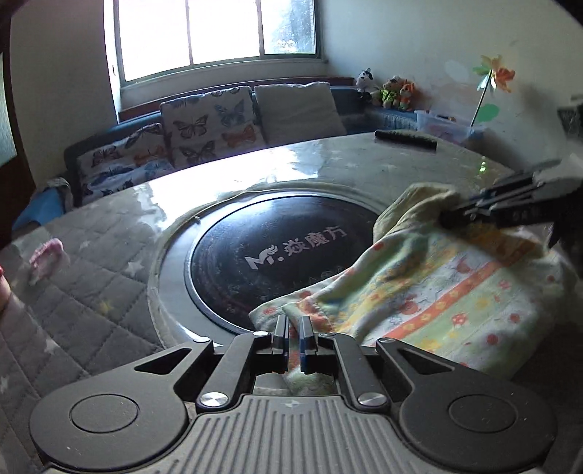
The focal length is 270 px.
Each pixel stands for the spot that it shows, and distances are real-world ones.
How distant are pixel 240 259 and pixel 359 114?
2144 mm

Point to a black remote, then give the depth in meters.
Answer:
[406,138], 0.590 meters

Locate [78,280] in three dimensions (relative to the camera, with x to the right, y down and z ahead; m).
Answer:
(-0.257, 0.029, 0.247)

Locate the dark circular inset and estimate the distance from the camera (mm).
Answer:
(277, 255), 272 mm

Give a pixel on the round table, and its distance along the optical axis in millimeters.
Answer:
[328, 164], 462 millimeters

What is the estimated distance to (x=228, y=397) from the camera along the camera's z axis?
6.0 centimetres

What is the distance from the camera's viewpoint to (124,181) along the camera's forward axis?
1.250 m

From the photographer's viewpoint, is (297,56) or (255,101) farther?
(297,56)

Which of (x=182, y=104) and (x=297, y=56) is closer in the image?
(x=182, y=104)

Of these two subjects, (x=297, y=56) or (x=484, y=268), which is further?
(x=297, y=56)

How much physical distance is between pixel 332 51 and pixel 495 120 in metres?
1.859

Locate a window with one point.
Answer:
(214, 32)

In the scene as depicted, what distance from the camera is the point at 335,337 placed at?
0.338 ft

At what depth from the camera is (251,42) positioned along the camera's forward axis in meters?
2.066

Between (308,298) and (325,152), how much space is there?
16.01 inches

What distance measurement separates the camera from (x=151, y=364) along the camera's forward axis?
0.073 metres

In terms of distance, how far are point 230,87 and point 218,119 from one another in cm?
75.0

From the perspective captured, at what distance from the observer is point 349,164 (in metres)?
0.465

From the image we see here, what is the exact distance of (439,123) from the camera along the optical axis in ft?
4.424

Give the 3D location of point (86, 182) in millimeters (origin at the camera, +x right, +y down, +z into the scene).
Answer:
(-1245, -444, 1229)

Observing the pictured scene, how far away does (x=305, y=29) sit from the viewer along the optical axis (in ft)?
7.166
